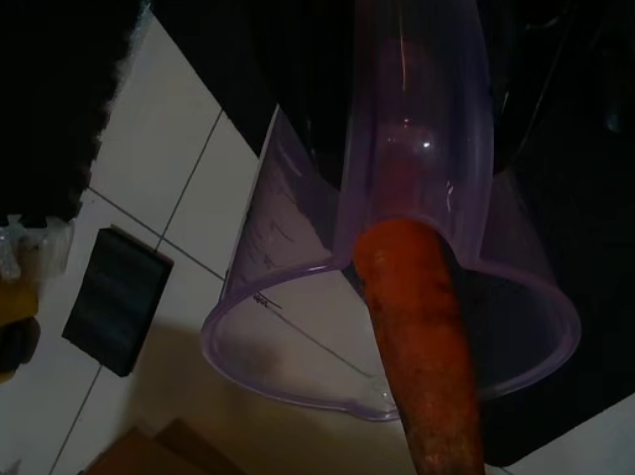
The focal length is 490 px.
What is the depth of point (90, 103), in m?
0.802
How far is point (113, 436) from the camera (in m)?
0.905
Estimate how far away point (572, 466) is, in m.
0.700
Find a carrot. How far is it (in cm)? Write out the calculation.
Pixel: (425, 371)
Endpoints: (390, 387), (472, 364)
Size in pixels = √((472 - 390)² + (387 - 364)²) = 85 px
Actual size ≈ 1.8 cm
Distance = focal length × actual size / size in pixels = 490 × 1.8 / 85 = 10.4 cm
